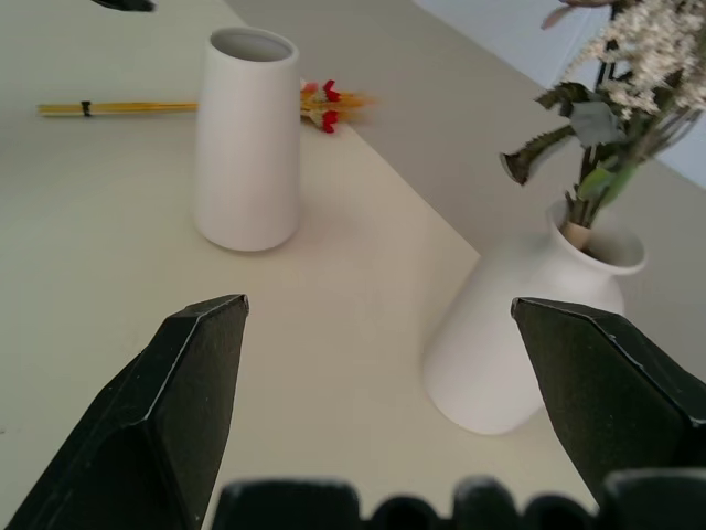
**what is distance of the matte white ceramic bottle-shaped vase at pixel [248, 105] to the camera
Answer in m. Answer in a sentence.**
The distance between the lens and the matte white ceramic bottle-shaped vase at pixel [248, 105] is 0.253 meters.

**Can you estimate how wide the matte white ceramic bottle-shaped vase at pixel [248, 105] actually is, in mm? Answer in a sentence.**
Side to side, the width of the matte white ceramic bottle-shaped vase at pixel [248, 105] is about 66 millimeters.

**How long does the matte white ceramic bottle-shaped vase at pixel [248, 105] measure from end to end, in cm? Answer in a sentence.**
The estimate for the length of the matte white ceramic bottle-shaped vase at pixel [248, 105] is 14.8 centimeters.

